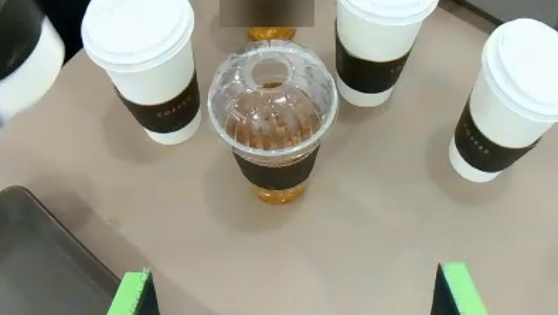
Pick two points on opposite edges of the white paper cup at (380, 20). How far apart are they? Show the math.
Real size ≈ 7.3 cm
Endpoints: (337, 22), (424, 19)
Size in pixels = √((424 - 337)² + (22 - 19)²) = 87 px
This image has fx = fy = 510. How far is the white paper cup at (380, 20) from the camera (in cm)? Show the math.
Distance = focal length × real size / size in pixels = 510 × 7.3 / 87 = 42.8 cm
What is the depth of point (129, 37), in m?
0.38
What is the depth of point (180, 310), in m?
0.44
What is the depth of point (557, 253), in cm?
44.5
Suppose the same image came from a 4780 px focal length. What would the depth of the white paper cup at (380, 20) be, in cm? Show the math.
Distance = focal length × real size / size in pixels = 4780 × 7.3 / 87 = 401.1 cm
